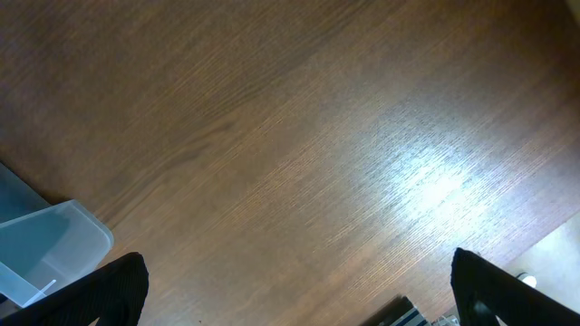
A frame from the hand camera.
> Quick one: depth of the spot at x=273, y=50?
Its depth is about 31.4 centimeters.
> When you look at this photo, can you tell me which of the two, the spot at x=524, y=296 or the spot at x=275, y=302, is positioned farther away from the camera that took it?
The spot at x=275, y=302, it's more distant.
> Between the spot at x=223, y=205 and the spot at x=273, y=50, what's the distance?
About 18.3 centimeters apart.
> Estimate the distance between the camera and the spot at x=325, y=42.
31.8 centimeters, roughly.
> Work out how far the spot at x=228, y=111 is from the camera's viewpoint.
32.3 centimeters, roughly.
